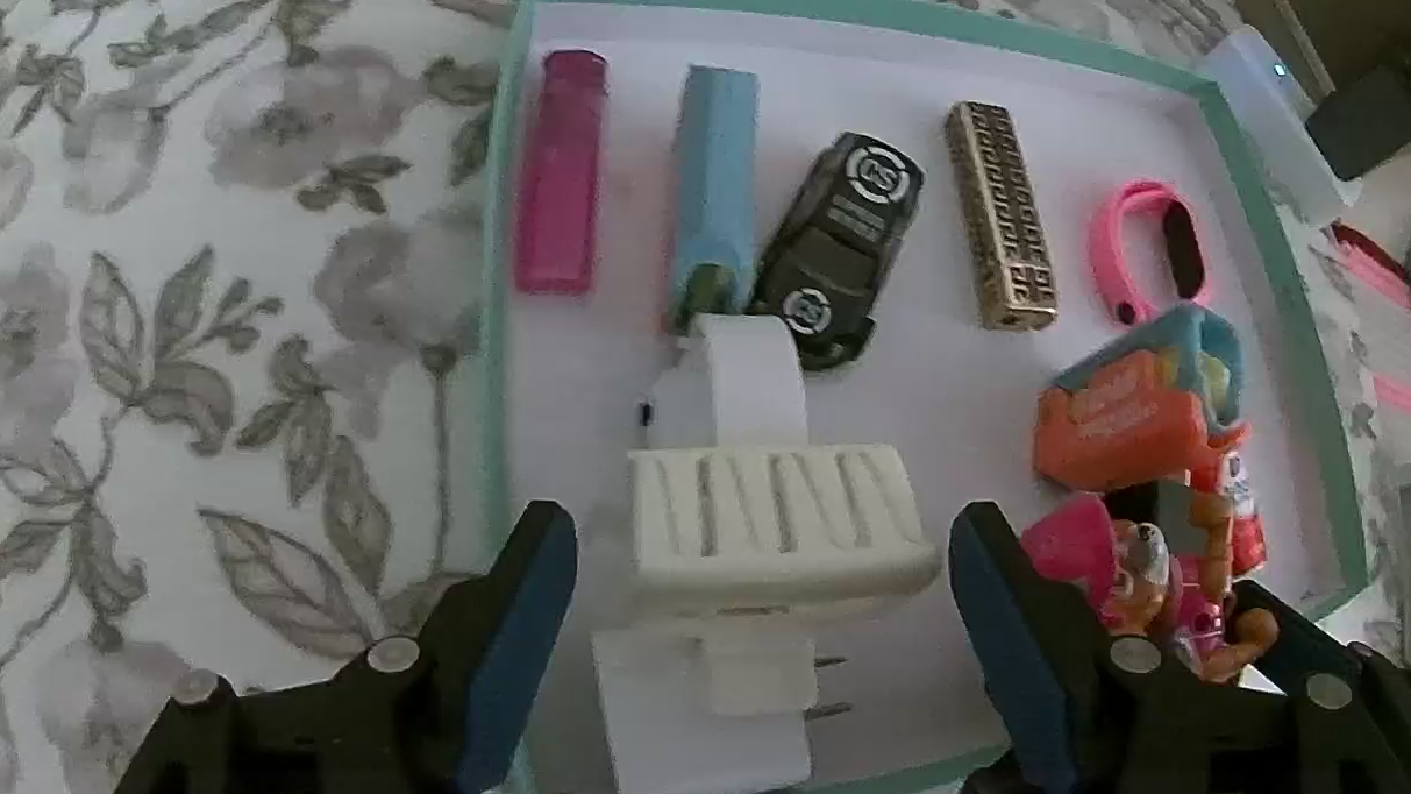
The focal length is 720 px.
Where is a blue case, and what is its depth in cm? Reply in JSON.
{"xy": [717, 183], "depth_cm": 16.5}
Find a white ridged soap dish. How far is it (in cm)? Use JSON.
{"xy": [779, 523], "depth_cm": 11.5}
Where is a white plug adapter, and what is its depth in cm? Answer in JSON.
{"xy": [697, 718], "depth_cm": 13.3}
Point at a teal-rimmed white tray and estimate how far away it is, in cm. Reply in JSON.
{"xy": [1269, 233], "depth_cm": 24.6}
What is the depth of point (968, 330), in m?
0.214
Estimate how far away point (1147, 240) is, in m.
0.250
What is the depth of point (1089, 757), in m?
0.063
